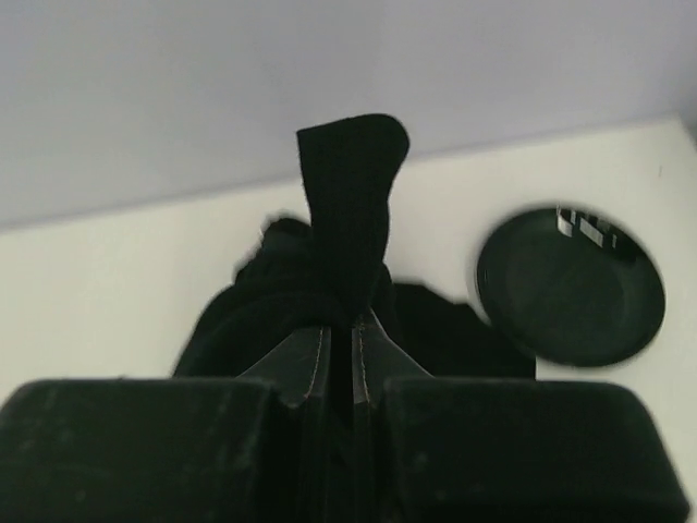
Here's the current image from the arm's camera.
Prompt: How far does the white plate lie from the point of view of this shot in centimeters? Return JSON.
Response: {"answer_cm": null}

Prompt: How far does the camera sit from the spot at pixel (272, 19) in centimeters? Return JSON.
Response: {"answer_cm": 27.8}

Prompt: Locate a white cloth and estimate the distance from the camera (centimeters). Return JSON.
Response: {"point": null, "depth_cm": null}

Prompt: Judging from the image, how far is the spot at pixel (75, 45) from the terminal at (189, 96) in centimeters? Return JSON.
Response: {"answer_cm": null}

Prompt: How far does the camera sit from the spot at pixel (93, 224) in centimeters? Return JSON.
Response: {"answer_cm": 43.4}

